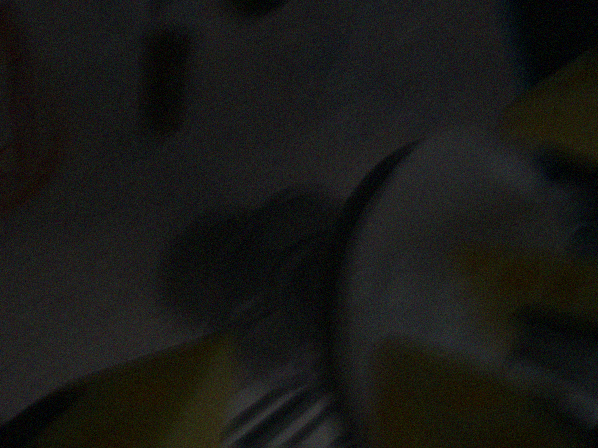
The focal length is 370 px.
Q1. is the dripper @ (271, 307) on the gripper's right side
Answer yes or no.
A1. no

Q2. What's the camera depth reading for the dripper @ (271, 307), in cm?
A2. 16

